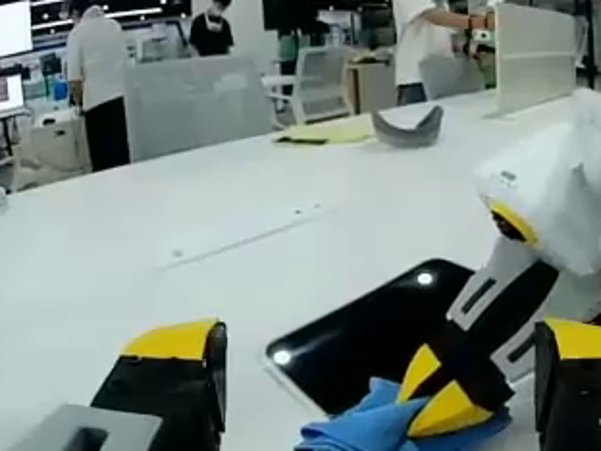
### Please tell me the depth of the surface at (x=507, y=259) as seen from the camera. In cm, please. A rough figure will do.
21

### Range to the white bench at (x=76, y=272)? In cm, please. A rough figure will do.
51

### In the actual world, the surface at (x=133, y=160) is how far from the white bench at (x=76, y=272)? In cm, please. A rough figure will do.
70

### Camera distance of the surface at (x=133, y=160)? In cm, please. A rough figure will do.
113

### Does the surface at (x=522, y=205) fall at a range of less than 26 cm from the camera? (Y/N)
Y

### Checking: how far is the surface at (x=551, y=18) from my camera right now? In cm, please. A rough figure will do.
120

